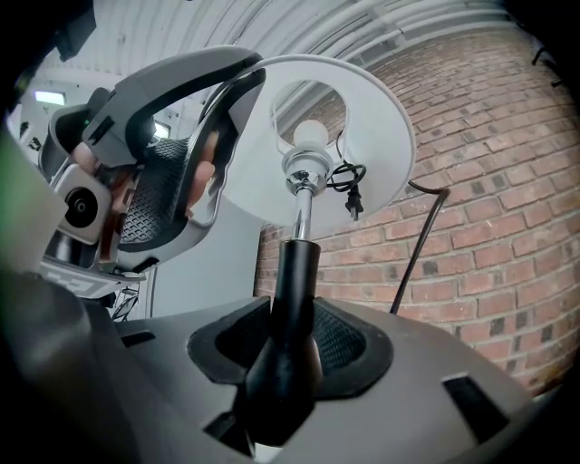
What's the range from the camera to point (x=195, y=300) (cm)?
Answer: 50.8cm
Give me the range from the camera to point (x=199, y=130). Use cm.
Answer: 6.0cm
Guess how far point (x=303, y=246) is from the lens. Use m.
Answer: 0.105m
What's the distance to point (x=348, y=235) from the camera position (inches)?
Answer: 18.6in
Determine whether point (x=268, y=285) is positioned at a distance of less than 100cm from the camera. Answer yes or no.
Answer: yes
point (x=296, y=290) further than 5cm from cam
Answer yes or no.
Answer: yes
